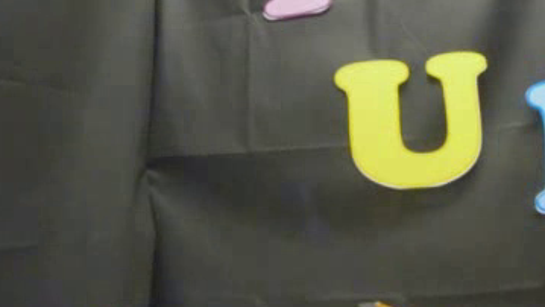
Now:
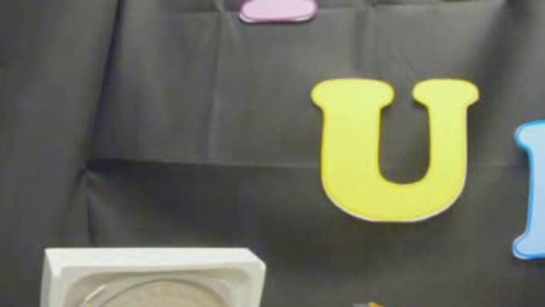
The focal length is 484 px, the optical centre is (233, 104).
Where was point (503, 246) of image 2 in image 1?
[526, 203]
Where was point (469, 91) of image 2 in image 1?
[477, 61]
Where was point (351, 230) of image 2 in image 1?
[385, 198]
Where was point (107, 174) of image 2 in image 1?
[164, 170]
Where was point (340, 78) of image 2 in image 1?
[359, 61]
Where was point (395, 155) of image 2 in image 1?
[415, 127]
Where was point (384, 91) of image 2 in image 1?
[399, 70]
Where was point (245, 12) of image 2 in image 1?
[267, 11]
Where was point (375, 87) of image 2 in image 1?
[391, 66]
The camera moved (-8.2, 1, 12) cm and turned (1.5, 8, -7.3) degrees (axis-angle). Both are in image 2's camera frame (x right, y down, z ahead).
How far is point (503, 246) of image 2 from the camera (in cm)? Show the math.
Match in image 1: (526, 203)
Lens distortion: too large to triangulate
Depth by eye ≈ 83.1 cm
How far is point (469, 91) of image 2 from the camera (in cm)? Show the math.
Match in image 1: (477, 61)
Lens distortion: too large to triangulate
Depth by eye ≈ 95.6 cm
